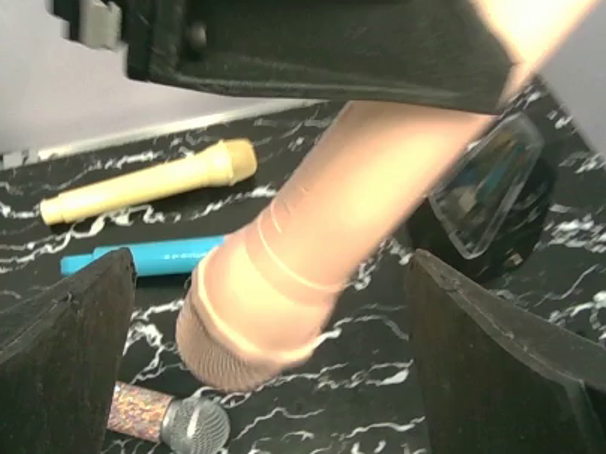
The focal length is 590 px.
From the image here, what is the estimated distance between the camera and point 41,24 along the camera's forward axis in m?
0.573

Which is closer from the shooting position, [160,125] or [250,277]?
[250,277]

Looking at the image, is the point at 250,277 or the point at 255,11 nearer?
the point at 255,11

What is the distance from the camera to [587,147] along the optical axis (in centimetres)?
72.3

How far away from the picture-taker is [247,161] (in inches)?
24.97

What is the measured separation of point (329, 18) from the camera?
0.122 meters

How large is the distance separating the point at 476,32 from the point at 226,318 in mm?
110

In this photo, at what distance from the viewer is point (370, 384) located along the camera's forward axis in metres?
0.563

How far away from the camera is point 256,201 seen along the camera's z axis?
65.4 cm

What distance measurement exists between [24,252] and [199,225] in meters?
0.186

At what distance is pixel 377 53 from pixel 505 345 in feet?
0.225

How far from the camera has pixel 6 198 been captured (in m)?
0.636

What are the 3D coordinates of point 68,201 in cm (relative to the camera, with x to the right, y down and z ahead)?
(-25.0, -2.7, 61.1)

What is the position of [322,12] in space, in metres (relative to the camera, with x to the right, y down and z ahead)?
(0.004, -0.045, 0.122)

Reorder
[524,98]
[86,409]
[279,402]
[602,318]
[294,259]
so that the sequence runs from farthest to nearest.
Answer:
[524,98] → [602,318] → [279,402] → [294,259] → [86,409]

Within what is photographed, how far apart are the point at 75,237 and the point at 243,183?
0.191 m

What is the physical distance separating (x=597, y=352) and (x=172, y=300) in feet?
1.753

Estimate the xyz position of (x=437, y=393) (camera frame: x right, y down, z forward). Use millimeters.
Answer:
(27, 34, 124)

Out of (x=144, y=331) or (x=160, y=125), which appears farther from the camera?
(x=160, y=125)

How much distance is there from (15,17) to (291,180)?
516mm

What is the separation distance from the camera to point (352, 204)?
161 millimetres

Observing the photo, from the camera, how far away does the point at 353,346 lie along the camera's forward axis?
22.85 inches

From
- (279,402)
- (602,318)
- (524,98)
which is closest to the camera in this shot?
(279,402)
